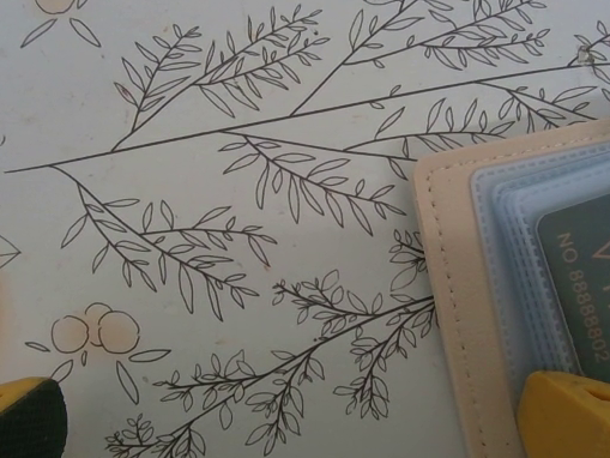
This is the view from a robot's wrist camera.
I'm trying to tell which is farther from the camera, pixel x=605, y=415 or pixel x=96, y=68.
pixel x=96, y=68

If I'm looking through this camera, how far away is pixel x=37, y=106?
around 0.102m

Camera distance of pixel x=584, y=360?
around 0.092m

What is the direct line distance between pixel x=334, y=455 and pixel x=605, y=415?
around 0.051m

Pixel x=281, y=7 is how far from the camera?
around 0.105m

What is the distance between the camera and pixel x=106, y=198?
around 0.101m

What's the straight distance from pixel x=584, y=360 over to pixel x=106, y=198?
around 0.102m

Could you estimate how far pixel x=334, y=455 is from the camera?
around 0.100m

